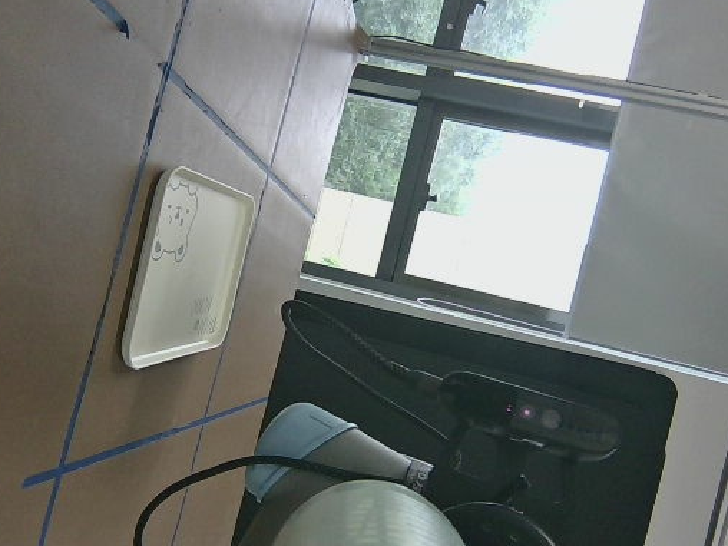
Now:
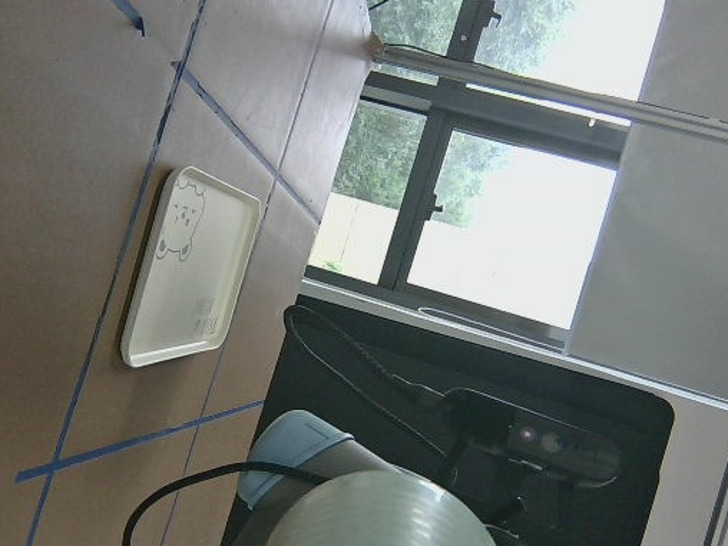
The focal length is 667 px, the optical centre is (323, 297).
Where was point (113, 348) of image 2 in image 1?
[114, 351]
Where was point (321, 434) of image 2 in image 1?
[325, 425]
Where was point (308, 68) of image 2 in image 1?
[295, 63]
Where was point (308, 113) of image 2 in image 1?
[297, 109]
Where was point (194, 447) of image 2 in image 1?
[200, 445]
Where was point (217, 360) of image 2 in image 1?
[218, 358]
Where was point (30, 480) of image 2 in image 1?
[38, 485]
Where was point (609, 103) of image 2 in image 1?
[598, 84]
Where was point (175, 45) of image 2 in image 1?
[160, 46]
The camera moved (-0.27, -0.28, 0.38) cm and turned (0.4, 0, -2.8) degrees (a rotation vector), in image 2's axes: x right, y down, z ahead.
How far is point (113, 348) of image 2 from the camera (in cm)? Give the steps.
Same point in image 1: (114, 351)
Lens distortion: small
Without the rotation = (114, 351) rotated by (-0.4, 0, 2.8) degrees = (111, 345)
Disparity in y = 345 - 348 = -3 px, too small to triangulate
Estimated depth ≈ 67.7 cm
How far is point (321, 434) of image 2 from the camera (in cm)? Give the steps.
Same point in image 1: (325, 425)
Lens distortion: small
Without the rotation = (325, 425) rotated by (-0.4, 0, 2.8) degrees = (319, 430)
Disparity in y = 430 - 434 = -4 px, too small to triangulate
Estimated depth ≈ 45.5 cm
